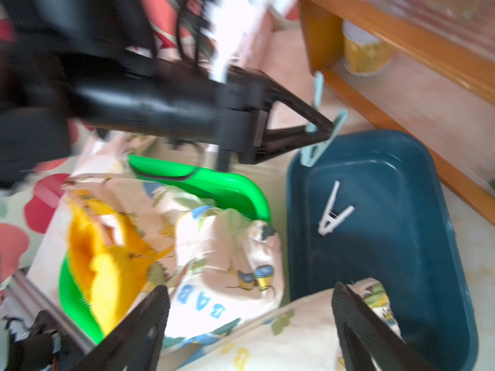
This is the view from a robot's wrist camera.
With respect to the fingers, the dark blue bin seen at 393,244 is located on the right.
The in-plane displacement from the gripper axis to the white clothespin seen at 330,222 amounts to 12.1 cm right and 10.5 cm down.
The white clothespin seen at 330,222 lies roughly 24.8 cm from the fingertips.
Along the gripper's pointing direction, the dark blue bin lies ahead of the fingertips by 14.7 cm.
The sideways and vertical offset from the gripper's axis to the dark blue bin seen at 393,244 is 18.9 cm right and 10.5 cm down.
